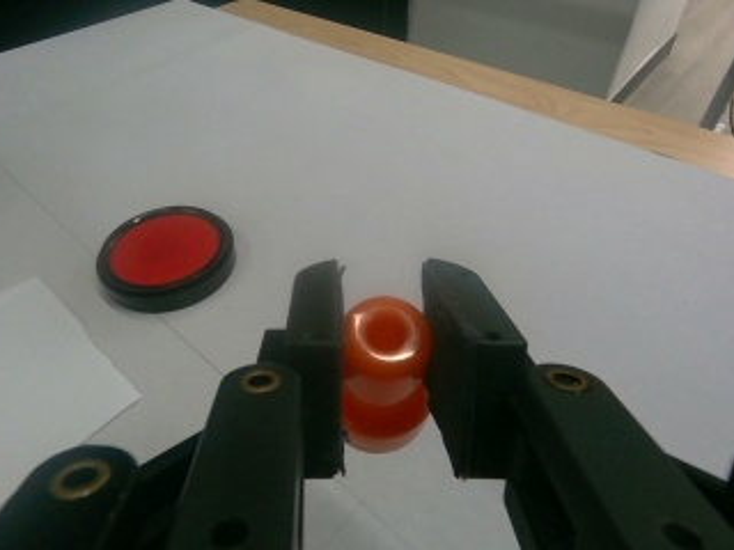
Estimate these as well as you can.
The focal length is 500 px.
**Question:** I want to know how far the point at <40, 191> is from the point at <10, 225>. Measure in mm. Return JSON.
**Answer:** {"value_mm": 35}

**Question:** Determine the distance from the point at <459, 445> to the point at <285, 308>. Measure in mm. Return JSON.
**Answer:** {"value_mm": 168}

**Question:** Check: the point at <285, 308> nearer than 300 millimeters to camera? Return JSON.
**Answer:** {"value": true}

